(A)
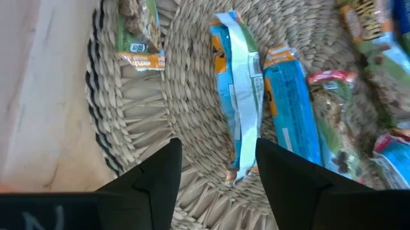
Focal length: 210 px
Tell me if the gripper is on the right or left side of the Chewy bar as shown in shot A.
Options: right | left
right
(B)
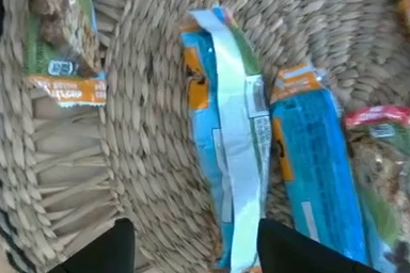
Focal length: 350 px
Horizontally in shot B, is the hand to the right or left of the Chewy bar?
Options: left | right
right
